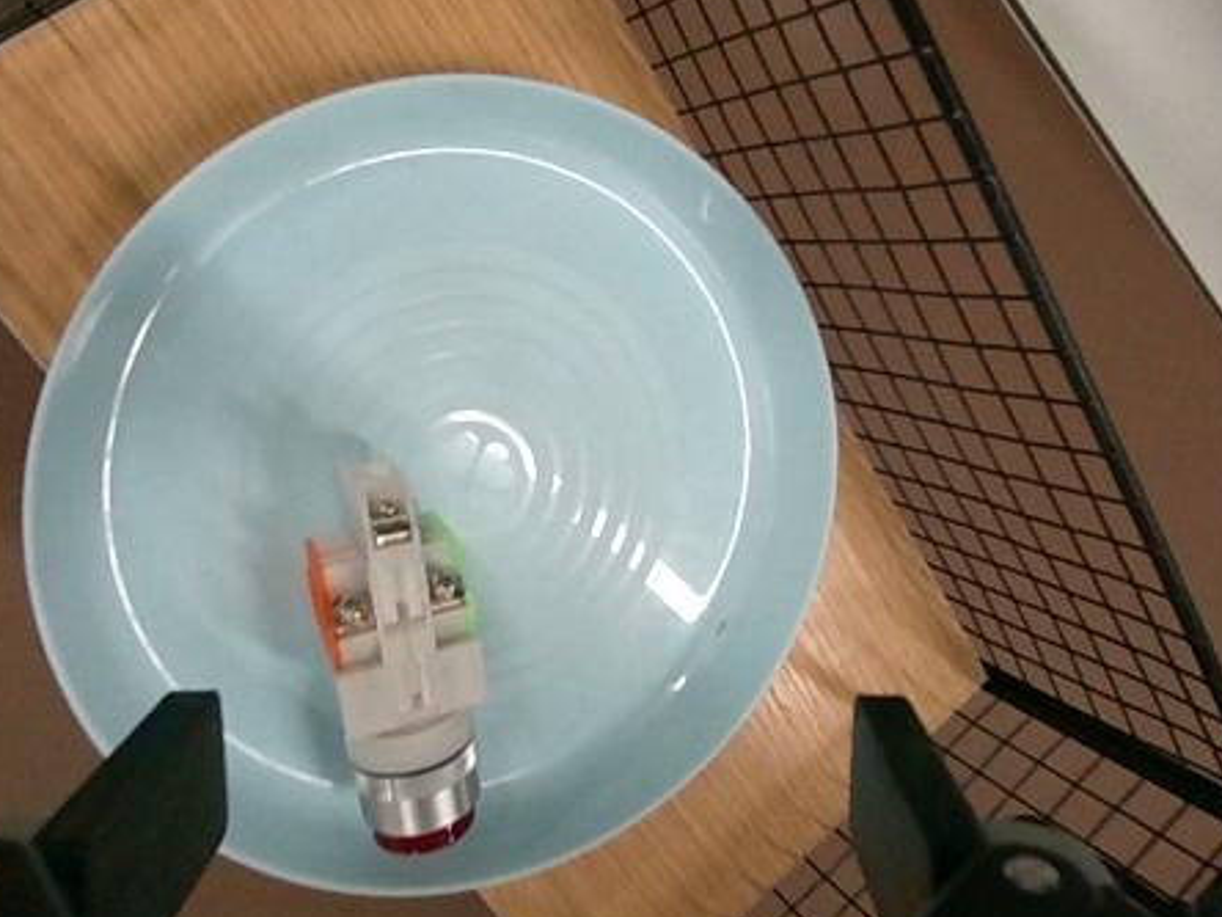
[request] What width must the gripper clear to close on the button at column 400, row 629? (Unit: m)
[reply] Around 0.029 meters
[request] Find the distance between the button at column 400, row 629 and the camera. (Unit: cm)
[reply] Around 21.3 centimeters
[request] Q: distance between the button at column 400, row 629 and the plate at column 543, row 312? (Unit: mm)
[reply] Around 81 millimeters
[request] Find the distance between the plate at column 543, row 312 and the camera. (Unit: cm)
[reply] Around 25.3 centimeters
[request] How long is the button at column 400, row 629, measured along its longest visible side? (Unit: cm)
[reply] Around 8.4 centimeters
